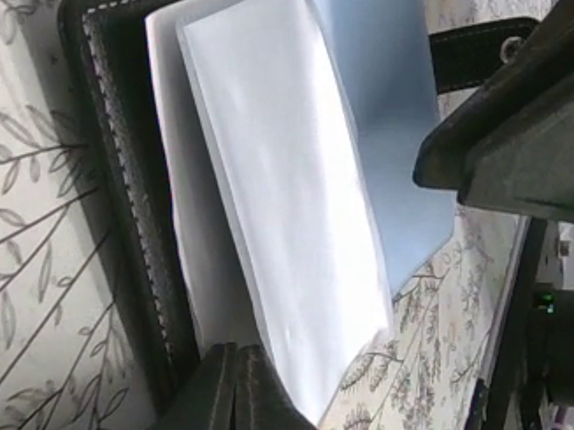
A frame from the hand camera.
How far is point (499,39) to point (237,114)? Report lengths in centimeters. approximately 15.5 centimeters
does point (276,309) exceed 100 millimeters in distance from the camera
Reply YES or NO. YES
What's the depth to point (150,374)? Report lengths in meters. approximately 0.135 meters
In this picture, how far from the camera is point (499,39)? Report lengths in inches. approximately 10.3 inches
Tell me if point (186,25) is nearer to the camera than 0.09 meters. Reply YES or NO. NO
